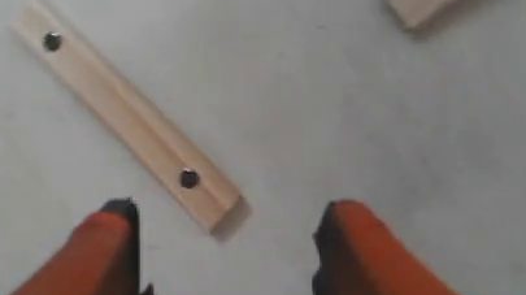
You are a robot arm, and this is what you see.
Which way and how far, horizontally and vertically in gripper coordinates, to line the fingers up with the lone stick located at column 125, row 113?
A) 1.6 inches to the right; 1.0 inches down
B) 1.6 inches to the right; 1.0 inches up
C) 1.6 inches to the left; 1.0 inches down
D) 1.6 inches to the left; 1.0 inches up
C
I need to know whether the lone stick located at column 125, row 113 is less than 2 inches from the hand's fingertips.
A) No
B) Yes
A
